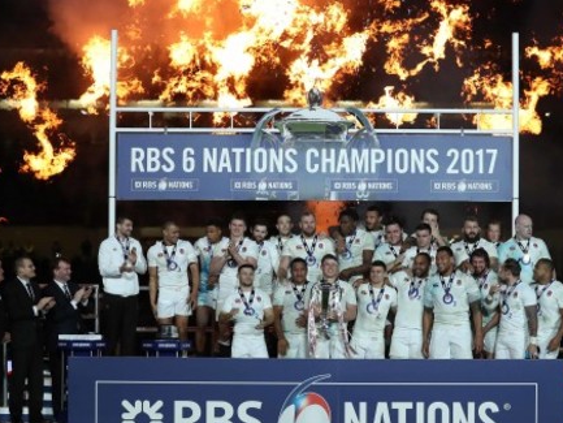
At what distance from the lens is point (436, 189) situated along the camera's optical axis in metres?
16.6

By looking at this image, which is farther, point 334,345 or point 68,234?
point 68,234

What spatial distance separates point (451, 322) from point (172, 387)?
146 inches

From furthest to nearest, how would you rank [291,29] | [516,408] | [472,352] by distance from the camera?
1. [291,29]
2. [472,352]
3. [516,408]

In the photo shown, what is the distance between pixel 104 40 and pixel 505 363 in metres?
18.2

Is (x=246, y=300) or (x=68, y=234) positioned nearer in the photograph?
(x=246, y=300)

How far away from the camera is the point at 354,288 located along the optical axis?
16.3 m

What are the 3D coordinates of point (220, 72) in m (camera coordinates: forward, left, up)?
(30.16, 1.25, 2.85)

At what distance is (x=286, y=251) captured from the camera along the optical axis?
17240 millimetres

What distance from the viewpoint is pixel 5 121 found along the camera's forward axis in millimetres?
32968

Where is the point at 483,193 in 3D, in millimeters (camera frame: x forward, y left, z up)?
(16658, -2289, 207)

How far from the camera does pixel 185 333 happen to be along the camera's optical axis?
1729 centimetres

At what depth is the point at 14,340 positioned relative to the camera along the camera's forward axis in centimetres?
1544

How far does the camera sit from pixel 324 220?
30.2m

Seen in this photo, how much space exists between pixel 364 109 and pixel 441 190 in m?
1.56

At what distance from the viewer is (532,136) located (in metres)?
32.7

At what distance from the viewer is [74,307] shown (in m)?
16.1

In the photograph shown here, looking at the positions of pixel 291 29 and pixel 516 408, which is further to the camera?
pixel 291 29

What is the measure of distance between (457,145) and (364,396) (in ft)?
13.0

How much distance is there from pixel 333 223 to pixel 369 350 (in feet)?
45.4

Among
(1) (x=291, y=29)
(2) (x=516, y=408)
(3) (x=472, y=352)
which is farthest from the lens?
(1) (x=291, y=29)

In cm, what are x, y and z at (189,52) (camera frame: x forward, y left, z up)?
(2840, 178, 306)

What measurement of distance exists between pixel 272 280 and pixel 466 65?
15.7m
